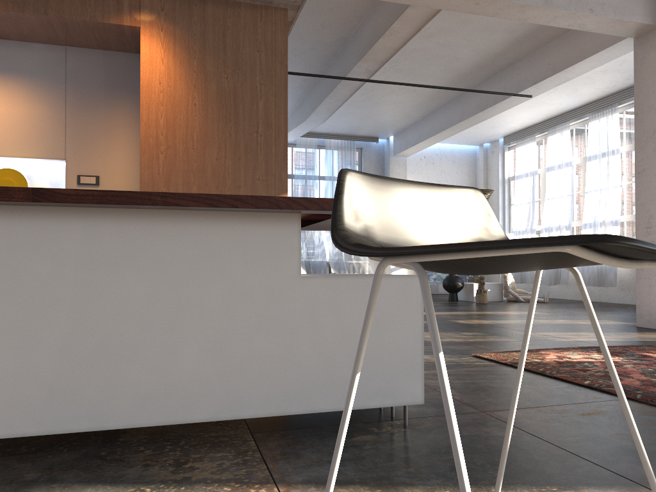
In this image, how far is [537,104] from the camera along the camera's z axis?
1138 cm

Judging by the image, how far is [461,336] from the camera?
5.73 meters

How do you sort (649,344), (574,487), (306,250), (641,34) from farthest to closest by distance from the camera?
(306,250) → (641,34) → (649,344) → (574,487)

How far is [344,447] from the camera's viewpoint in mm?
2183

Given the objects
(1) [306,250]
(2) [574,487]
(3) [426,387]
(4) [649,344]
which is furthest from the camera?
(1) [306,250]

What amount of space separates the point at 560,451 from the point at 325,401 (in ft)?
3.02

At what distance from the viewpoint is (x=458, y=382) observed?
342 centimetres

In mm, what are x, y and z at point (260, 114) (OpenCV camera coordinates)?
(-703, -1097, 4340)

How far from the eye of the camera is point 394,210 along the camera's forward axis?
0.83 m

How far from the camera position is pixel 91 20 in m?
4.00

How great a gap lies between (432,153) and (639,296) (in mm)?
9147

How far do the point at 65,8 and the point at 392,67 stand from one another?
6114 mm

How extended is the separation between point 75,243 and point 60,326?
0.98 feet

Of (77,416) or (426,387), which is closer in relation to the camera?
(77,416)

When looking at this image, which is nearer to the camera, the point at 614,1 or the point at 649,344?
the point at 649,344

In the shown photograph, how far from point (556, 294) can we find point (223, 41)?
1024 centimetres

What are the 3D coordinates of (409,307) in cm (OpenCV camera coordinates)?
(25, 21, 241)

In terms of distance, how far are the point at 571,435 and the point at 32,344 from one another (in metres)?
2.09

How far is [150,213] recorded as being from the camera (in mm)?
2104

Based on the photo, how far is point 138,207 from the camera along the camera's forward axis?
2037 millimetres

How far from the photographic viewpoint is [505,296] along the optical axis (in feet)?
38.0

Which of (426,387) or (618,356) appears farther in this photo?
(618,356)

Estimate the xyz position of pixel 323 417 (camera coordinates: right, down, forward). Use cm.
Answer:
(-13, 73, 262)
